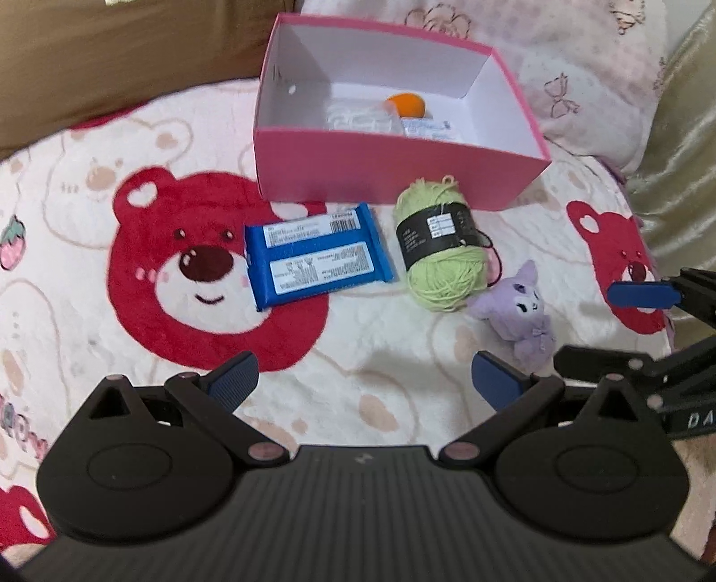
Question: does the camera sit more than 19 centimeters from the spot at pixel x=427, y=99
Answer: yes

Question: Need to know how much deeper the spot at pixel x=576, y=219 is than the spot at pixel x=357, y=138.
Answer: The spot at pixel x=576, y=219 sits 15.2 centimeters further back.

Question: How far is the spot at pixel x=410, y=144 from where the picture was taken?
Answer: The depth is 25.9 centimeters.

